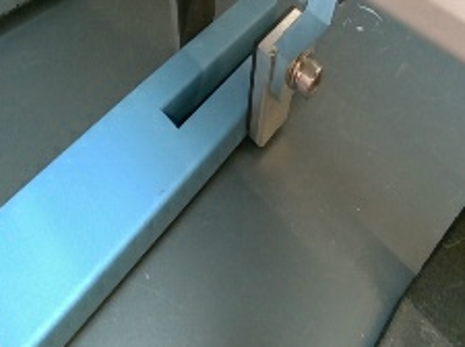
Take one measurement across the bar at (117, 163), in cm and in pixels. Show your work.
Actual size: about 4.4 cm
Opposite edges: (85, 135), (177, 215)
Size in pixels = sqrt((177 - 85)^2 + (215 - 135)^2) = 122 px
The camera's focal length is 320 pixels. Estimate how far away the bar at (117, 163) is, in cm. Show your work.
Distance from the camera = focal length * actual size / size in pixels = 320 * 4.4 / 122 = 11.5 cm
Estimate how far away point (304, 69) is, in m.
0.118
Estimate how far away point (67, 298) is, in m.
0.101
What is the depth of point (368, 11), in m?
0.187
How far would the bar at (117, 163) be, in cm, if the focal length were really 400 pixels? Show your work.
Distance from the camera = focal length * actual size / size in pixels = 400 * 4.4 / 122 = 14.4 cm
